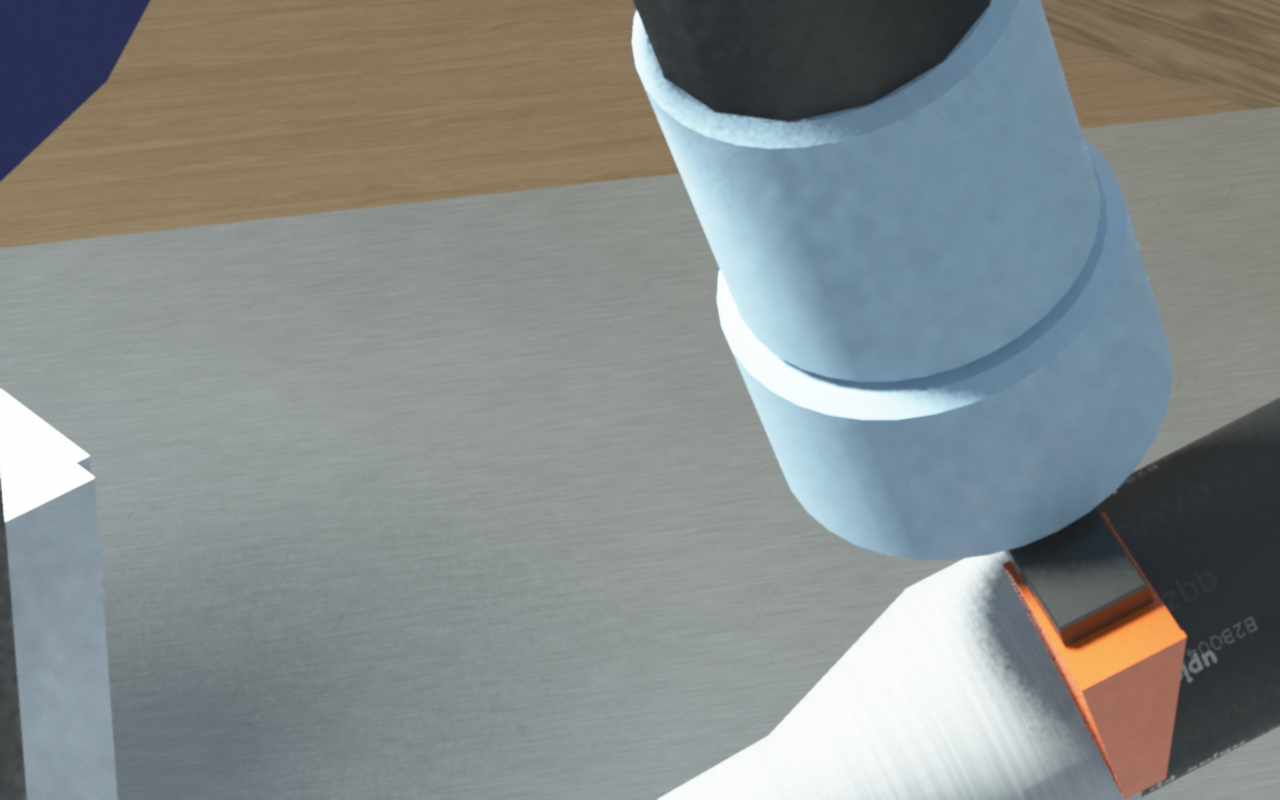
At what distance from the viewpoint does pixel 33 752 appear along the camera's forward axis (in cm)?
78.7

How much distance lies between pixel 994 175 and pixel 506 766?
483 mm

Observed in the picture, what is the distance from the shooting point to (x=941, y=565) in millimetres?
1282

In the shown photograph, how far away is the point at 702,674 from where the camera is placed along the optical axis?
1240 mm

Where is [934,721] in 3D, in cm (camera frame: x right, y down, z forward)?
(5.9, 6.4, 87.6)

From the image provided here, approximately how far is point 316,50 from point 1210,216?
1.82m

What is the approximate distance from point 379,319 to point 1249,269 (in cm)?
28.0

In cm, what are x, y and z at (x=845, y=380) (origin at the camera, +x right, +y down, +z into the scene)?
(3.7, -0.4, 79.0)

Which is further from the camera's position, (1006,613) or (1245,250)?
(1245,250)

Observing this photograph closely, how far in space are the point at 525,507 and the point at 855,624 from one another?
0.11 meters

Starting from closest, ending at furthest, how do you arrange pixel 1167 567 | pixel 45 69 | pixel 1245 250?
pixel 45 69 → pixel 1167 567 → pixel 1245 250

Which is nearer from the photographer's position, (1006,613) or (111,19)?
(111,19)

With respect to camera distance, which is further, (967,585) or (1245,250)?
(1245,250)

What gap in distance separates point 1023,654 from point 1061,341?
109 mm

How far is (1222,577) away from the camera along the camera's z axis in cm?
87.5

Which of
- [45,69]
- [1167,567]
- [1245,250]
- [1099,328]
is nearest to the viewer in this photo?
[45,69]

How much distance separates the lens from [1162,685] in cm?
82.0

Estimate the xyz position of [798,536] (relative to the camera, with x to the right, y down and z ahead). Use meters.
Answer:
(0.047, 0.040, 1.292)

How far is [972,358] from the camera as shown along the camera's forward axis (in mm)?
780

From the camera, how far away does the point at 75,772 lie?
79.7 centimetres

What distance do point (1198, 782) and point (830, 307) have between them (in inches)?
18.42

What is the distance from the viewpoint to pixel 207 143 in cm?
309.0

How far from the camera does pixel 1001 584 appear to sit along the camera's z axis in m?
0.88
